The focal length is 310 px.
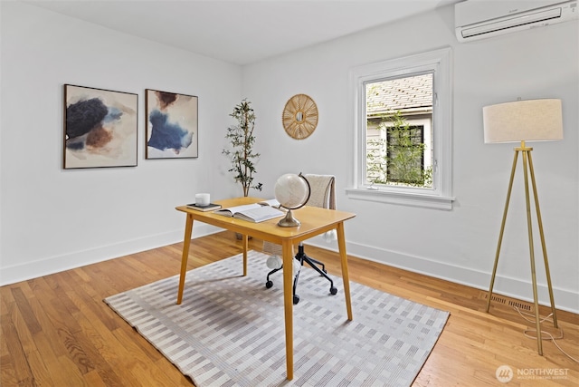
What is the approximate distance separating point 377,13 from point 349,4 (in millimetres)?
326

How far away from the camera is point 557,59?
2297 mm

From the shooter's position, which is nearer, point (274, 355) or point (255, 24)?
point (274, 355)

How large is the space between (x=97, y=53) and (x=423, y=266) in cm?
396

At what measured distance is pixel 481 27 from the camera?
248cm

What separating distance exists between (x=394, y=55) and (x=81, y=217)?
11.8 feet

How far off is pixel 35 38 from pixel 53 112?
0.66 m

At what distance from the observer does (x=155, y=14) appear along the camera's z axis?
9.65 feet

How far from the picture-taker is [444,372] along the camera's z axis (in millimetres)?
1688

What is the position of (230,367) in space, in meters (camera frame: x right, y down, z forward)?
(-0.33, 0.95, 1.71)

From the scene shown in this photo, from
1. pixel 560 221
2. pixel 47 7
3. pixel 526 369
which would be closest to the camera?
pixel 526 369

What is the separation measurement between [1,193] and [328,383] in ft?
10.2

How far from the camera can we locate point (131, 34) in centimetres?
346

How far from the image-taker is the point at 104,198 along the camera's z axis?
3.39m

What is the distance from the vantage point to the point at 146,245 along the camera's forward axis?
3740mm

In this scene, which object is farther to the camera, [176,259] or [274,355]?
[176,259]

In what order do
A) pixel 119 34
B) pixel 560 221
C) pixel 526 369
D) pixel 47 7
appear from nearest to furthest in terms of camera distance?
pixel 526 369 < pixel 560 221 < pixel 47 7 < pixel 119 34

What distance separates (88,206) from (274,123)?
2.44 metres

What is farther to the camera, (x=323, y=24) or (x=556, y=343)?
(x=323, y=24)

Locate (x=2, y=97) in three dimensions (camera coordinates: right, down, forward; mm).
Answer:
(-2476, -827, 2682)

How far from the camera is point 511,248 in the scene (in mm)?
2564

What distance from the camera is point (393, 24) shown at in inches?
121

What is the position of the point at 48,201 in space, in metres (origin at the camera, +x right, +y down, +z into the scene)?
(-2.33, 0.08, 3.01)
